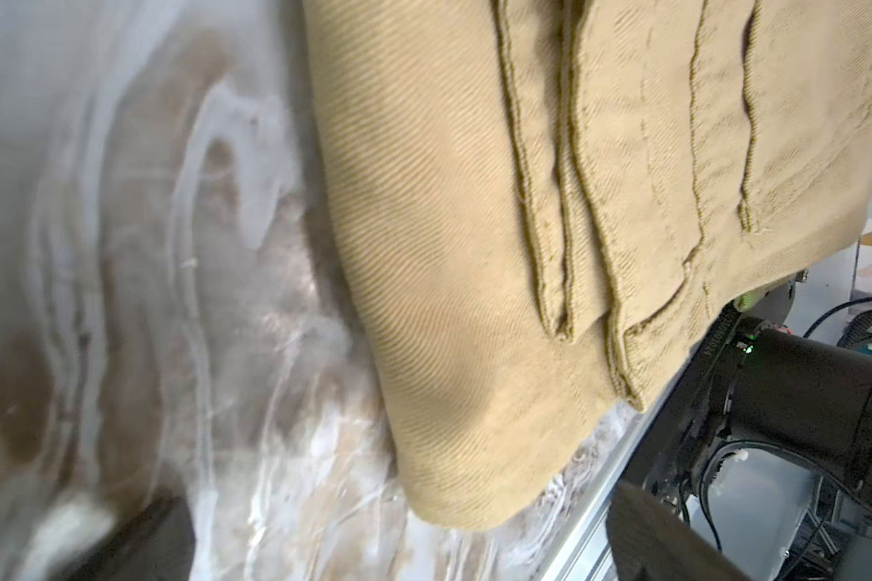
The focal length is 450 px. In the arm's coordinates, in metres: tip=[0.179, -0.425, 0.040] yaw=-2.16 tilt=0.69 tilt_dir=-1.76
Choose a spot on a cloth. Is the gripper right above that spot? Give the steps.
Cloth: at (599, 19)
Where the gripper would land: (340, 441)
Offset right in the image ≈ 0.053 m
Offset up in the image ≈ 0.094 m
Image right, in the arm's axes = (cos(yaw), sin(yaw)) = (cos(-2.16), sin(-2.16)) = (-0.556, -0.831)
Image up, in the arm's axes = (-sin(yaw), cos(yaw)) = (0.831, -0.556)
Move = offset right * image right + offset up * image up = 0.053 * (-0.556, -0.831) + 0.094 * (0.831, -0.556) = (0.049, -0.096) m
New position = tip + move = (0.179, -0.425) + (0.049, -0.096) = (0.228, -0.521) m
Distance to move = sqrt(0.049^2 + (-0.096)^2) = 0.108 m
Lined up (within 0.02 m)? 0.108 >= 0.02, so no
